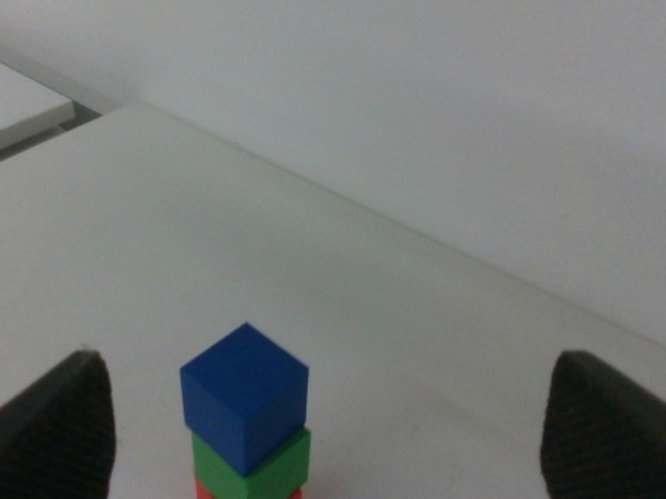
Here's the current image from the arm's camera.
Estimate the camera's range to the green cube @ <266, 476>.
Roughly 39.5 cm from the viewpoint.
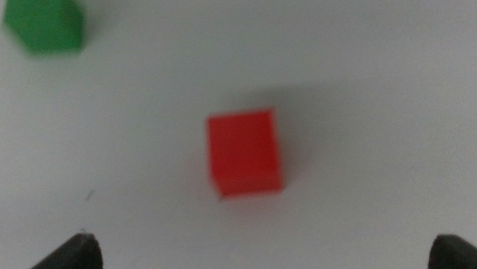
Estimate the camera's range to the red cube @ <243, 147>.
Roughly 37.3 cm from the viewpoint.
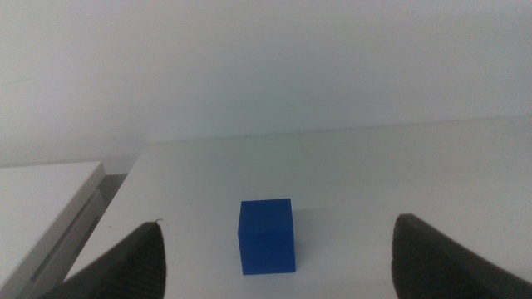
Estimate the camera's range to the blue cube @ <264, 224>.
Roughly 34.5 cm from the viewpoint.
